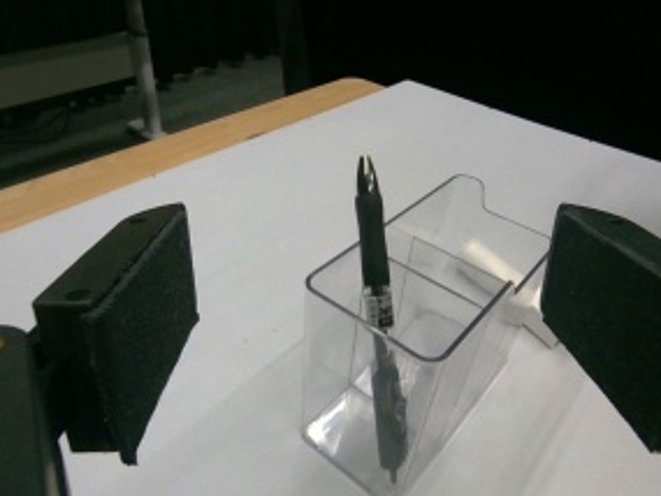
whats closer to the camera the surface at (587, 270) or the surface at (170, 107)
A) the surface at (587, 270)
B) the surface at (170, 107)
A
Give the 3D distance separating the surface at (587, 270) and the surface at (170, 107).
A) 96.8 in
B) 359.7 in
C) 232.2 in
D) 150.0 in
A
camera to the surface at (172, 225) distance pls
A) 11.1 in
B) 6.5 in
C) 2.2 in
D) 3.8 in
D
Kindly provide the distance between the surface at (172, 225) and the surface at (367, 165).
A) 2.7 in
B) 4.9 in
B
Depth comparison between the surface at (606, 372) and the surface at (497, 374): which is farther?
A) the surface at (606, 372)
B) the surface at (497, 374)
B
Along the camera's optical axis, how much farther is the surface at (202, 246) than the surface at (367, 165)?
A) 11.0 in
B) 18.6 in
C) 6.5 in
C
